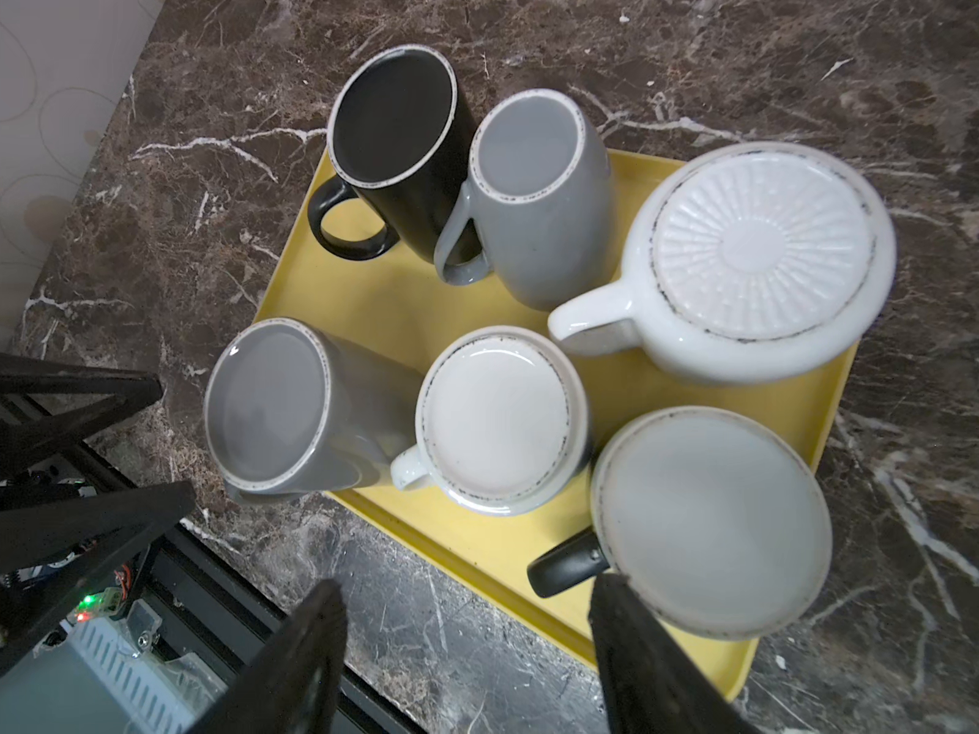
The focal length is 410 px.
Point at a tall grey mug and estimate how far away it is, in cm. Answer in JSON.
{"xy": [538, 192], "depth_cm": 17.5}
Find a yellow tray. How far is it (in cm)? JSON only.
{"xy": [382, 301], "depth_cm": 31.3}
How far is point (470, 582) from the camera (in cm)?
24.4
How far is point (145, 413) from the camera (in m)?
0.38
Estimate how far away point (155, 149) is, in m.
0.45
